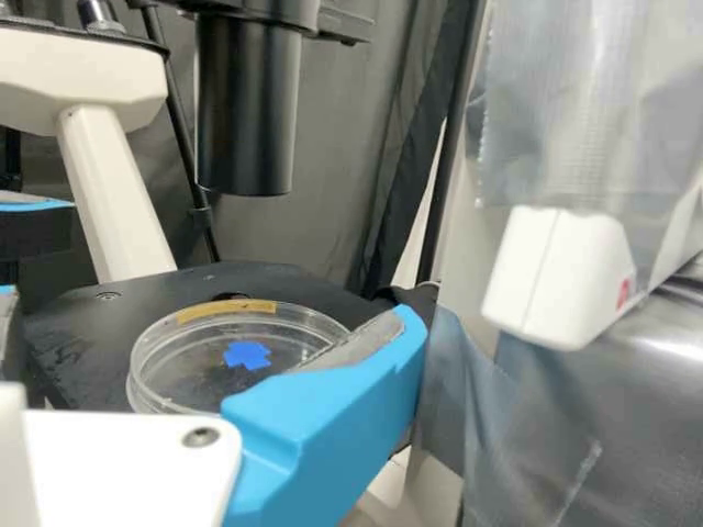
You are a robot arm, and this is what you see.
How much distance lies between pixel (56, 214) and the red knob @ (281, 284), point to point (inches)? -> I can't find the red knob in this picture.
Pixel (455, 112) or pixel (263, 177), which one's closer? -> The closer one is pixel (263, 177).
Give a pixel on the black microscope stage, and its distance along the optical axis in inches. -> (78, 312), 9.9 inches
